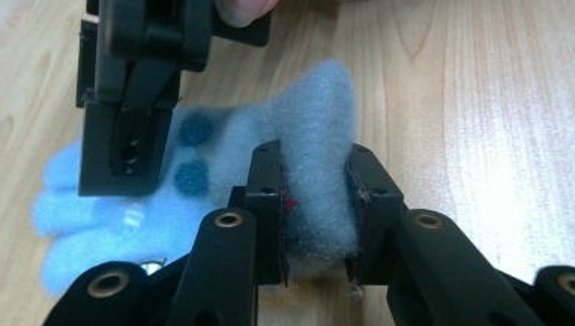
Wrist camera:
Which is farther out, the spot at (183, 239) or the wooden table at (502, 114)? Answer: the wooden table at (502, 114)
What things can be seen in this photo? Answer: Black gripper, blue fuzzy item, wood-grain surface, fingertip
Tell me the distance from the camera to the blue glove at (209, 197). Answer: about 100 millimetres
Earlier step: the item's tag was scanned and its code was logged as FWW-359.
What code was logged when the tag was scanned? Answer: FWW-359
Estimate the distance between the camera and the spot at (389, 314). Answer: about 98 millimetres
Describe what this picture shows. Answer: Black gripper jaws are closed around part of a soft, fuzzy blue item on a light wood-grain surface, with a fingertip visible at the top.
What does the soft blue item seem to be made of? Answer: Fuzzy fabric, like fleece
